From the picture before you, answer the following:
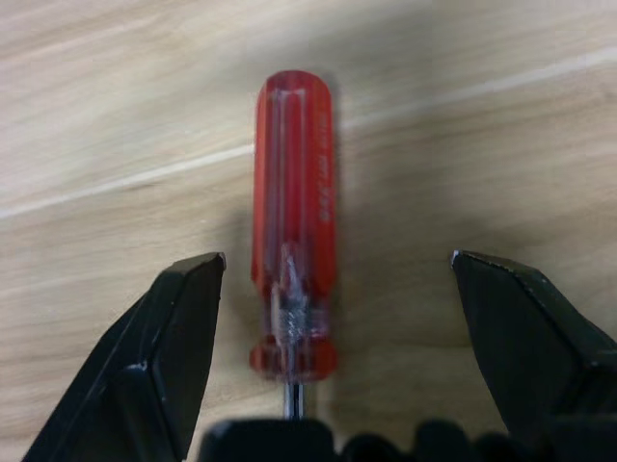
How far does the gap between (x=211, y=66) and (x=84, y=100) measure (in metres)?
0.058

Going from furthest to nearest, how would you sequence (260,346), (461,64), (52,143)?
(52,143)
(461,64)
(260,346)

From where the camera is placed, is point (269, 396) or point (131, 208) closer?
point (269, 396)

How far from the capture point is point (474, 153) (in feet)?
0.374

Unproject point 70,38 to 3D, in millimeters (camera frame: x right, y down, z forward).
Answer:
(-107, -88, 168)

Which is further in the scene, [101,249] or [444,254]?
[101,249]

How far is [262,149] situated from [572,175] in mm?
90

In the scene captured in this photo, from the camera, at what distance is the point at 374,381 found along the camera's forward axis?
102 millimetres

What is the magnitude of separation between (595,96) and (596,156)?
19 mm

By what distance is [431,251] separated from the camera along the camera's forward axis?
4.30 inches

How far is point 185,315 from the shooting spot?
0.073m

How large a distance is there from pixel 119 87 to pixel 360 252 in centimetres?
12.3

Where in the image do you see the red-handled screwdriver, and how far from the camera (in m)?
(291, 265), 0.101 m

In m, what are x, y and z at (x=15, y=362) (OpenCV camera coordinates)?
(-0.103, 0.046, 0.131)

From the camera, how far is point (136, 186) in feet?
0.466

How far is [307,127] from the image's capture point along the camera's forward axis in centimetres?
11.2

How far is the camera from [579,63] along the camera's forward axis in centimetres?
11.3

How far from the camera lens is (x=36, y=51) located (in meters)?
0.170
